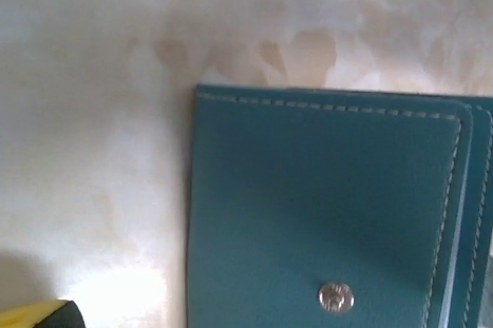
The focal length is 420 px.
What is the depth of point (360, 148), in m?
0.097
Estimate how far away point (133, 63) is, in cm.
10.2
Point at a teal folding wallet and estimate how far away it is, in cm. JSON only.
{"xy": [359, 192], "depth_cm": 9.9}
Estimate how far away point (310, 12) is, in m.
0.144
